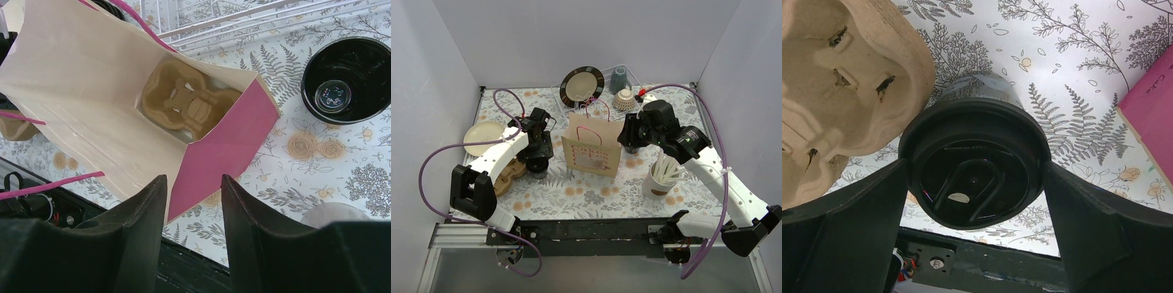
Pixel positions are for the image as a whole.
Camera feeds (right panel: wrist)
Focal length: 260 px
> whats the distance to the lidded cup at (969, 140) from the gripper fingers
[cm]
~2.5 cm
